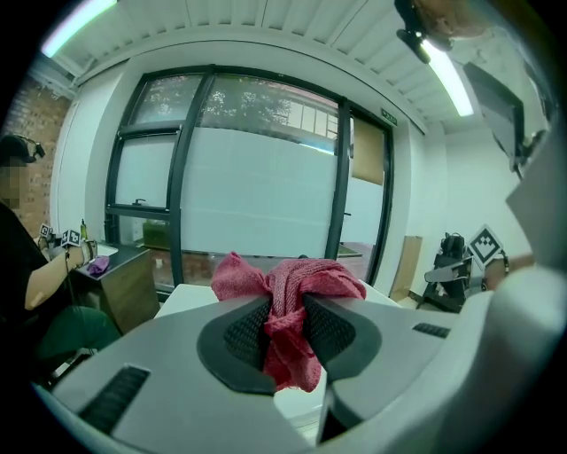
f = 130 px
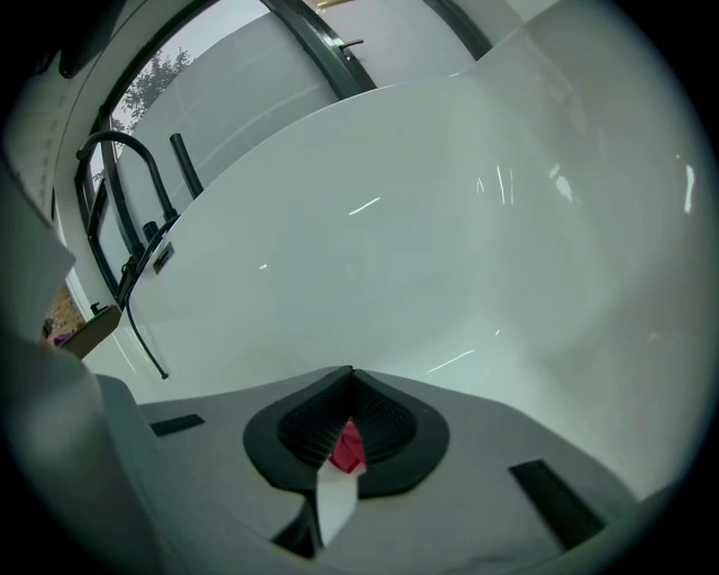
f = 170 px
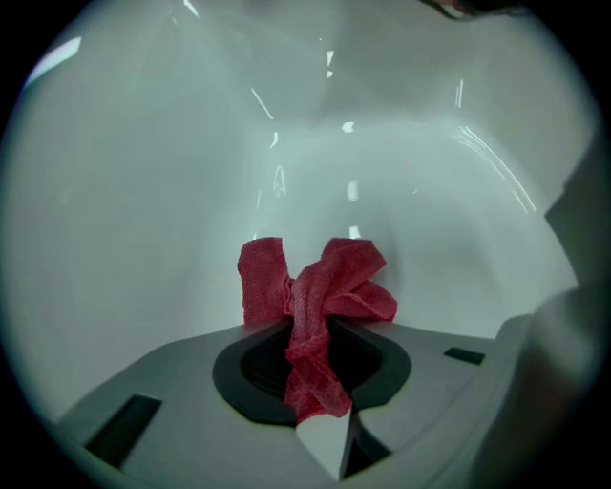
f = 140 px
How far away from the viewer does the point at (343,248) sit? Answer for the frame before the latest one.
Roughly 9.6 inches.
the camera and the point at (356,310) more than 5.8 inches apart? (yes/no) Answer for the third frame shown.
No.
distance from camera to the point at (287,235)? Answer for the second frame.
Roughly 9.4 inches.
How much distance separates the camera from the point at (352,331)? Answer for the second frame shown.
Roughly 10.9 inches.
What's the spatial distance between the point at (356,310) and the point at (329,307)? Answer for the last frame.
Roughly 0.7 inches.
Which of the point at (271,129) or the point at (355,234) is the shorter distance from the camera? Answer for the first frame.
The point at (271,129).
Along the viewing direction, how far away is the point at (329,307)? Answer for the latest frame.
Roughly 3.5 inches.
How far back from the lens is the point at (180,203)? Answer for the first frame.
Roughly 39.5 inches.
